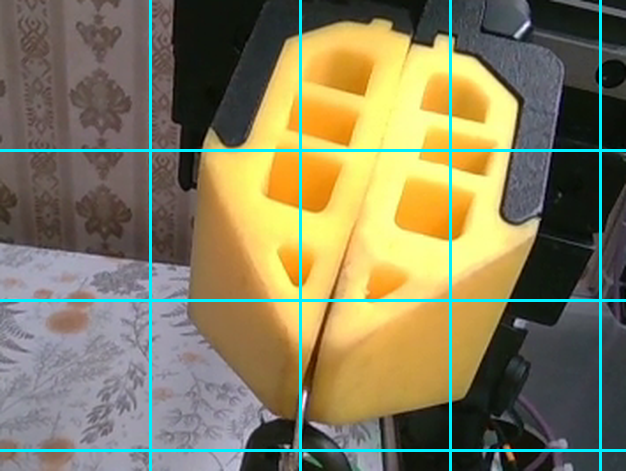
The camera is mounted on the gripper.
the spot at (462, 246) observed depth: 0.10 m
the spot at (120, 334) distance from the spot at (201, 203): 0.59 m
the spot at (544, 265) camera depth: 0.16 m
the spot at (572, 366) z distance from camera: 0.72 m
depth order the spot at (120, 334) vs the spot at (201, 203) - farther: the spot at (120, 334)
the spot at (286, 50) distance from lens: 0.12 m
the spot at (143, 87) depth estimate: 0.76 m
